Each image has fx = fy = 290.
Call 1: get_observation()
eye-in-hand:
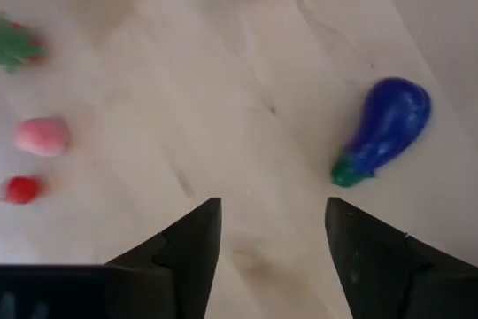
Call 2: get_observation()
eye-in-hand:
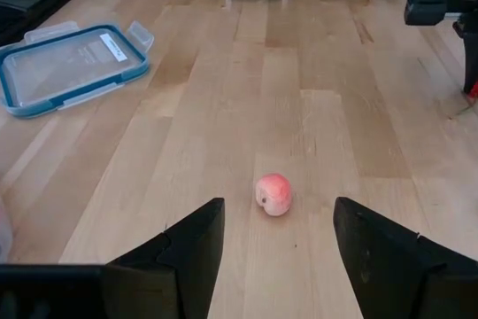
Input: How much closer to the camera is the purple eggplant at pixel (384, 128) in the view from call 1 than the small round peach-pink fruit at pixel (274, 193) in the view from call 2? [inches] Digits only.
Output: 2.6
